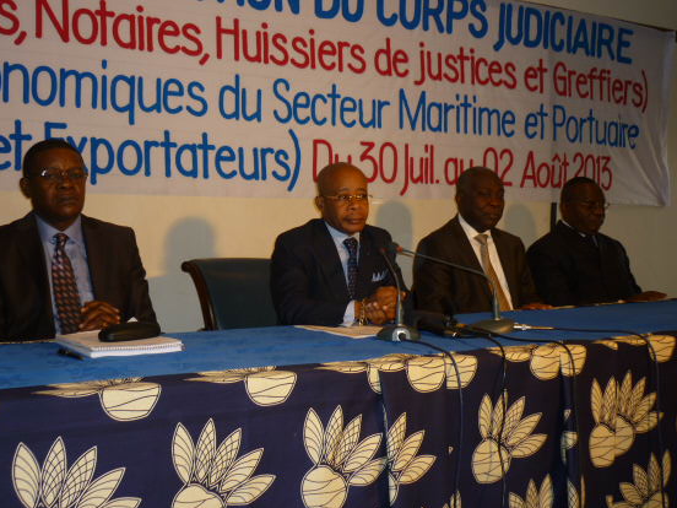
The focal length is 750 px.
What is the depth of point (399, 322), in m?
2.185
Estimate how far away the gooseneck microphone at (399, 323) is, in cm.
224.5
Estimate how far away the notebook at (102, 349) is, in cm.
195.0
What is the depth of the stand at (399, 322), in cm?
224.5
